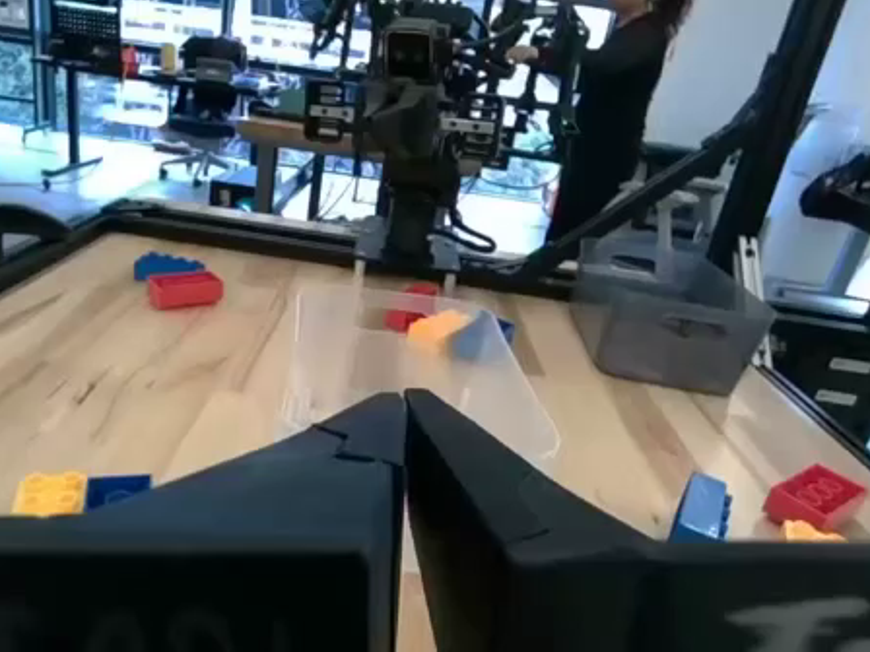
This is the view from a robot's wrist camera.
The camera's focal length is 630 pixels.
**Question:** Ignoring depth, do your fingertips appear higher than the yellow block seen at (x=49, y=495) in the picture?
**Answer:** yes

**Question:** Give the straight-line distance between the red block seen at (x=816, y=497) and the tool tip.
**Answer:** about 42.3 cm

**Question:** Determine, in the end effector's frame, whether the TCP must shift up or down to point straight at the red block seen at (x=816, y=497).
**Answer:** down

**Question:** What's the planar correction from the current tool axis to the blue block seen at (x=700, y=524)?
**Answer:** right by 19.3 cm; down by 18.2 cm

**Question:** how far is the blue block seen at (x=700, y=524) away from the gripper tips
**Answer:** about 33.0 cm

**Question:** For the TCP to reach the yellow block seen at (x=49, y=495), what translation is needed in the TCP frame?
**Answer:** left by 15.6 cm; down by 13.7 cm; forward by 16.2 cm

